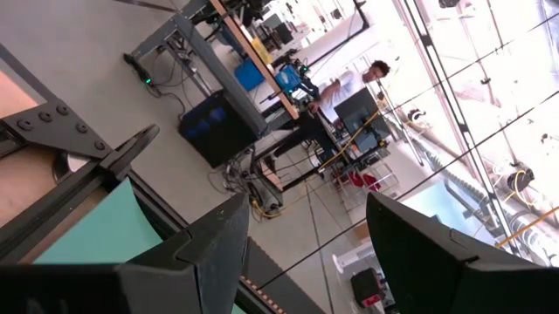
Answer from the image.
is the person at pixel [349, 84] closer than 200 cm to the camera
True or false?
Answer: False.
Depth comparison between the point at [258, 126] and the point at [467, 41]: which is farther?
Answer: The point at [467, 41] is farther.
Does the point at [192, 112] lie farther from the camera than the point at [47, 54]? True or false?
Answer: True.
Any idea how far the person at pixel [349, 84] is from the point at [120, 109]?
Answer: It's about 200 cm.
Between the point at [357, 145] and the point at [464, 112], how far is it?
Answer: About 174 cm, straight-line.
Estimate how far from the lens the point at [464, 112] is.
Answer: I'd say 353 cm.
What's the distance to the point at [357, 145] from the camera position?
Answer: Somewhere near 283 cm.
Would you say the point at [120, 109] sits under 93 cm away from the camera? True or false?
Answer: False.
